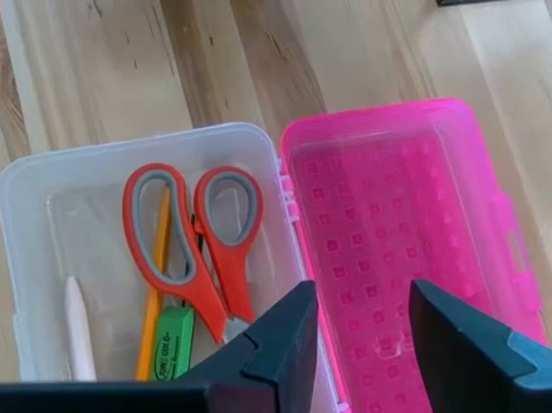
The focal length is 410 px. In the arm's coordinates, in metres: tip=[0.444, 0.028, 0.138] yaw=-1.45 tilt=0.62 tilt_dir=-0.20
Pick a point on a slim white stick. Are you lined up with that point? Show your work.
Slim white stick: pixel (81, 338)
Going straight down, the gripper lands at: (293, 311)
Gap right in the picture ≈ -0.114 m
Gap up in the picture ≈ -0.015 m
Picture right, in the arm's axes = (cos(yaw), sin(yaw)) = (cos(-1.45), sin(-1.45)) = (0.121, -0.993)
Picture up, in the arm's axes = (-sin(yaw), cos(yaw)) = (0.993, 0.121)
Move = gap right × picture right + gap up × picture up = -0.114 × (0.121, -0.993) + (-0.015) × (0.993, 0.121) = (-0.029, 0.111) m
New position = tip + move = (0.444, 0.028) + (-0.029, 0.111) = (0.415, 0.139) m
Distance to move = √((-0.029)² + 0.111²) = 0.115 m
Lined up (within 0.02 m)? 0.115 ≥ 0.02, so no
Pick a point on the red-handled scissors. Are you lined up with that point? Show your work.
Red-handled scissors: pixel (193, 288)
Going straight down, the gripper lands at: (293, 311)
Gap right in the picture ≈ -0.057 m
Gap up in the picture ≈ 0.011 m
Picture right, in the arm's axes = (cos(yaw), sin(yaw)) = (cos(-1.45), sin(-1.45)) = (0.121, -0.993)
Picture up, in the arm's axes = (-sin(yaw), cos(yaw)) = (0.993, 0.121)
Move = gap right × picture right + gap up × picture up = -0.057 × (0.121, -0.993) + 0.011 × (0.993, 0.121) = (0.004, 0.058) m
New position = tip + move = (0.444, 0.028) + (0.004, 0.058) = (0.448, 0.086) m
Distance to move = √(0.004² + 0.058²) = 0.058 m
Lined up (within 0.02 m)? 0.058 ≥ 0.02, so no
